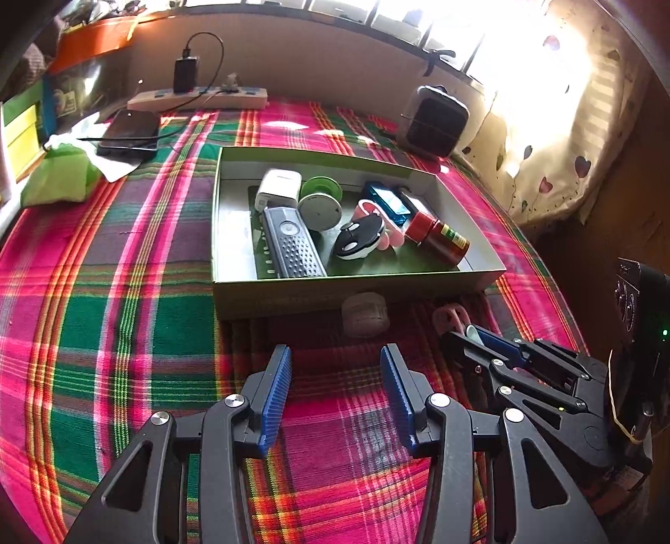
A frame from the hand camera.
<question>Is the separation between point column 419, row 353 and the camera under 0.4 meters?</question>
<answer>yep</answer>
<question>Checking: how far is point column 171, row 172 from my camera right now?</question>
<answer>19.8 centimeters</answer>
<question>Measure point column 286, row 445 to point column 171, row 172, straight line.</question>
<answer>24.9 centimeters</answer>
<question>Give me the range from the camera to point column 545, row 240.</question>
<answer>77.5 centimeters</answer>
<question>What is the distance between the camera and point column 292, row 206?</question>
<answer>19.2 centimeters</answer>
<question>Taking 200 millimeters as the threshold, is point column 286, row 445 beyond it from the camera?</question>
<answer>nope</answer>
